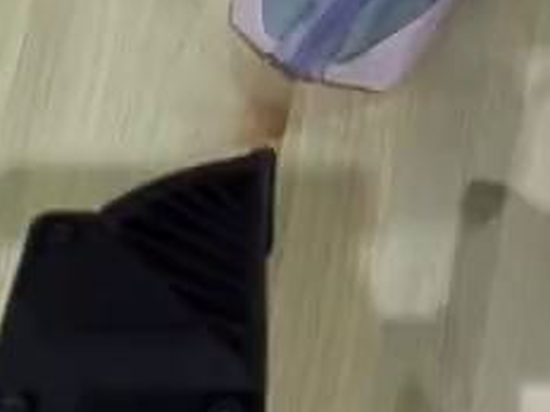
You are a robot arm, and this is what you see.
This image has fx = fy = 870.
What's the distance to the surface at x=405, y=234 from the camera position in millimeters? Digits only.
341
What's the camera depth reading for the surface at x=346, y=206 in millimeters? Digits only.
339
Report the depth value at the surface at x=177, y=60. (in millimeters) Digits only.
335
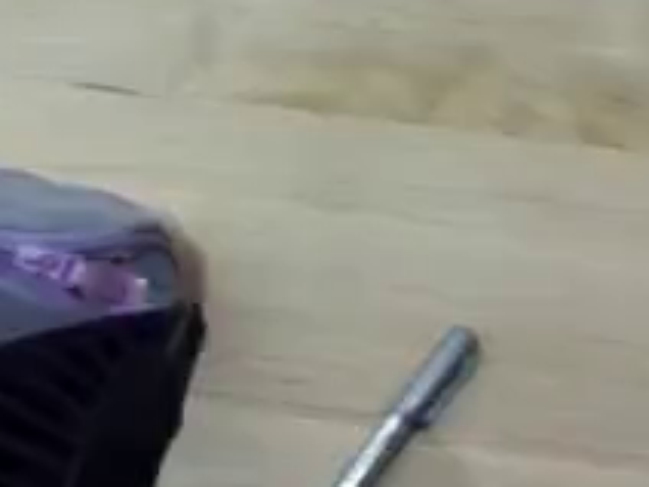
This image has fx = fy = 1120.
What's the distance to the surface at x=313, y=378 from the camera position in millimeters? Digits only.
455
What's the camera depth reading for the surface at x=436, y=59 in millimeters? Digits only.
504
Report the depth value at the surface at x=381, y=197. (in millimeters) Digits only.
481
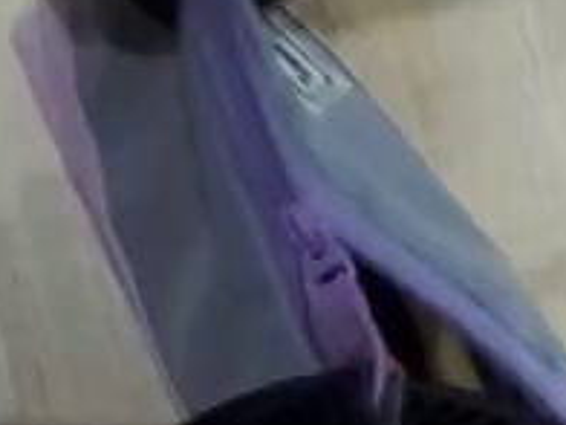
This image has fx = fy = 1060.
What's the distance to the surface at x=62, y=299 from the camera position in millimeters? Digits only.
311
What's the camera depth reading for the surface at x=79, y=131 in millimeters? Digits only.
319
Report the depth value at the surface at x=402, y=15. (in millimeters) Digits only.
339
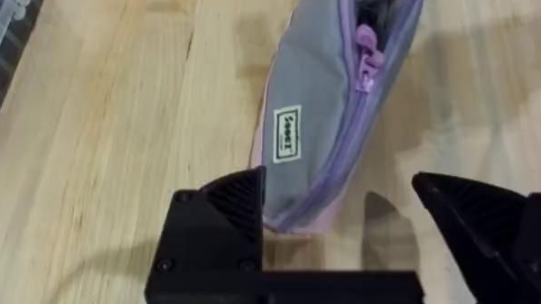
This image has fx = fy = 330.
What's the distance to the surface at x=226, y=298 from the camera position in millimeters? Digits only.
99
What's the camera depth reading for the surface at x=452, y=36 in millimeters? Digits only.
345
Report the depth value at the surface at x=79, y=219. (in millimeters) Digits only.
242
